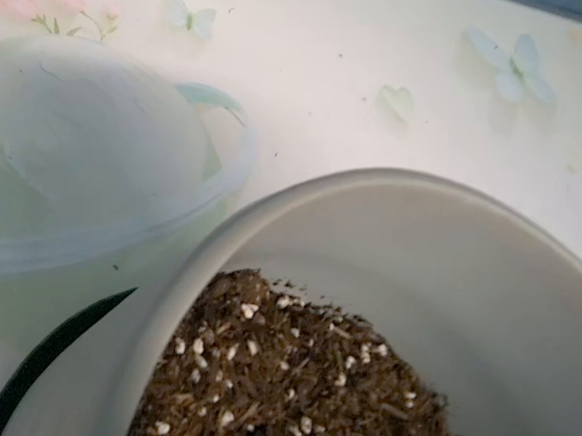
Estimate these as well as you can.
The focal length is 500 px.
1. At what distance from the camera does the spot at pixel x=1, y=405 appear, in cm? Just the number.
20.7
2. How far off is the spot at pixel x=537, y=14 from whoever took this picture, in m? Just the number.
0.677
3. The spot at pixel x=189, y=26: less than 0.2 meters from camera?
No.
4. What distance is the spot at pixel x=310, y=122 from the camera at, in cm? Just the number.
40.3
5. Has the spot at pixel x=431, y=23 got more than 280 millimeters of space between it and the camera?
Yes.
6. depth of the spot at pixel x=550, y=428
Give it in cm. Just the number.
20.0
